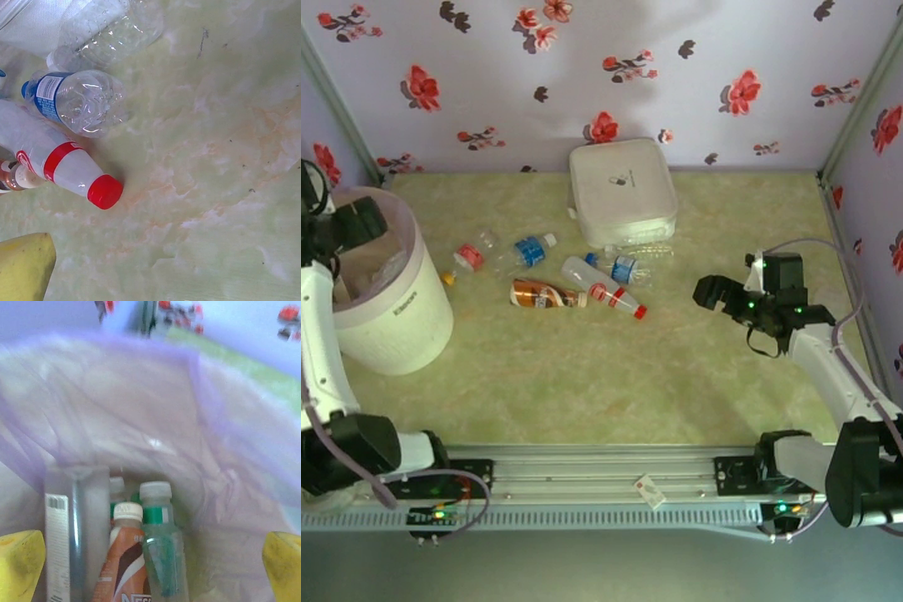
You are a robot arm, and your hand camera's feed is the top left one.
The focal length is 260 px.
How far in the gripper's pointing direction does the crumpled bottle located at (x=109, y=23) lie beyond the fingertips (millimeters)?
238 mm.
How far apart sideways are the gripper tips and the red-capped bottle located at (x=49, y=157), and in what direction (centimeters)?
About 13.1 cm to the left.
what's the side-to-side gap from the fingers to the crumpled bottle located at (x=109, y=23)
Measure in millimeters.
Maybe 76 mm to the left.
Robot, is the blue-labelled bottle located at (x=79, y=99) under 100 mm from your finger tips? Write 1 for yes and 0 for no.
0
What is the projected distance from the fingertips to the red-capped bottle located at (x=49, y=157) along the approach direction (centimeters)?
Approximately 15.9 cm.
